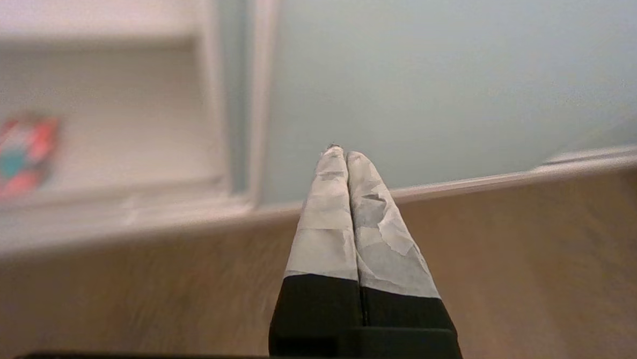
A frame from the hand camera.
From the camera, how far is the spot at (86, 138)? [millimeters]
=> It's about 875 mm away.
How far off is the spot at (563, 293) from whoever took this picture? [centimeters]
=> Close to 102.4 cm.
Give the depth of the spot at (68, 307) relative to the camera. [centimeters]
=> Roughly 77.2 cm.
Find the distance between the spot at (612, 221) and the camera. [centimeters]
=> I'd estimate 119.3 cm.
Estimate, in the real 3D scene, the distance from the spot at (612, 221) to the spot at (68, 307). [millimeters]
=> About 1643 mm.
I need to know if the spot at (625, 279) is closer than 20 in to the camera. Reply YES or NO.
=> NO
